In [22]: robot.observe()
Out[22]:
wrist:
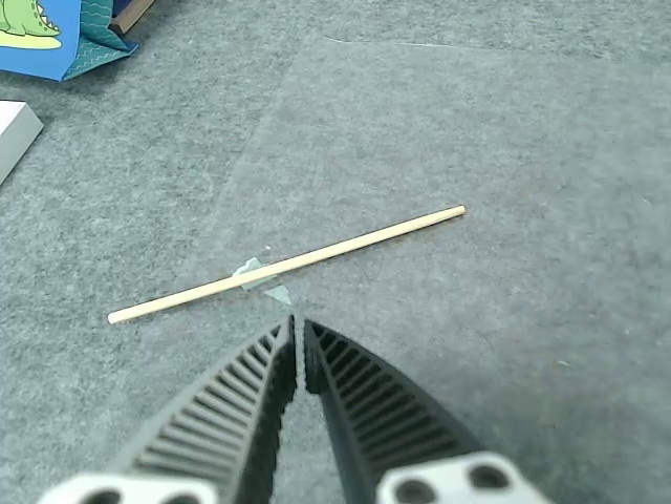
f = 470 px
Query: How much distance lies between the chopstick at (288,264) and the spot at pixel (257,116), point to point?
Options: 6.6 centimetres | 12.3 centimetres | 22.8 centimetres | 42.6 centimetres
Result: 12.3 centimetres
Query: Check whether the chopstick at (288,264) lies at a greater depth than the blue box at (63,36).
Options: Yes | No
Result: No
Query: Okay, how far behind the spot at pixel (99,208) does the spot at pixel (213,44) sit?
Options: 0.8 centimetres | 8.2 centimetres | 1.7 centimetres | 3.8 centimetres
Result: 8.2 centimetres
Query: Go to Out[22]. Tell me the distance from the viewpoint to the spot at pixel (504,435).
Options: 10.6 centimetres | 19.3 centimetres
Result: 19.3 centimetres
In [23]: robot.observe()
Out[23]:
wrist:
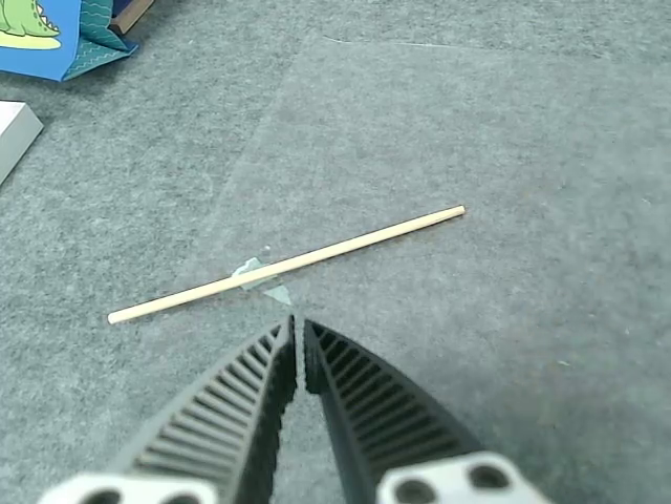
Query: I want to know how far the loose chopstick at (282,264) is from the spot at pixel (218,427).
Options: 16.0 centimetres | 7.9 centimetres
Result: 16.0 centimetres
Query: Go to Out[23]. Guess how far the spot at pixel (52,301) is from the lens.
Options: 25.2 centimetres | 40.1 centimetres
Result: 25.2 centimetres
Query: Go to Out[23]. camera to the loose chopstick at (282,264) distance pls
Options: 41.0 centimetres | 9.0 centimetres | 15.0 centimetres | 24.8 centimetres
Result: 24.8 centimetres
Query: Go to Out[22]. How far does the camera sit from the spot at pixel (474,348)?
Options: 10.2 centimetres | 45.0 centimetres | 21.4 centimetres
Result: 21.4 centimetres
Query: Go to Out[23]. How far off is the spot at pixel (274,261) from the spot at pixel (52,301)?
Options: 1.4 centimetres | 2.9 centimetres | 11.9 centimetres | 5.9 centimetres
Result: 11.9 centimetres
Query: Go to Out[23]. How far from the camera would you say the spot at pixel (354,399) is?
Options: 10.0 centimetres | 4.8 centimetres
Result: 10.0 centimetres
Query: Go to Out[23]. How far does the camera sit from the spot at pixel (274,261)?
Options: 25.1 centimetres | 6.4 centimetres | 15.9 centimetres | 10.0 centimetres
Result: 25.1 centimetres
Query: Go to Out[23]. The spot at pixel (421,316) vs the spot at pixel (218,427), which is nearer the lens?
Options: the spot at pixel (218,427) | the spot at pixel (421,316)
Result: the spot at pixel (218,427)
